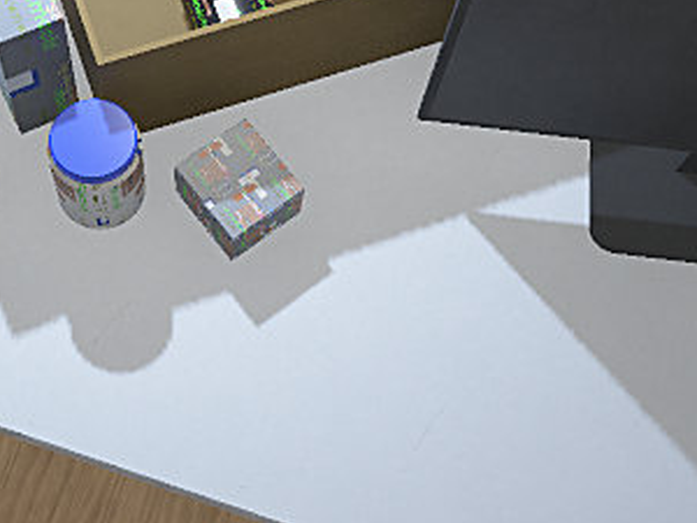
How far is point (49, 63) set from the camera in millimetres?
1229

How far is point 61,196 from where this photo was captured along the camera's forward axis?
1260mm

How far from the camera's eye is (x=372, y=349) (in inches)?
51.11

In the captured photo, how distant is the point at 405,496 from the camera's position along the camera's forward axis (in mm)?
1257

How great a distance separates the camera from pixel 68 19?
1353mm

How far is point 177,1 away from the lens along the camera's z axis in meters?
1.393

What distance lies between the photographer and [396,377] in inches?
50.86
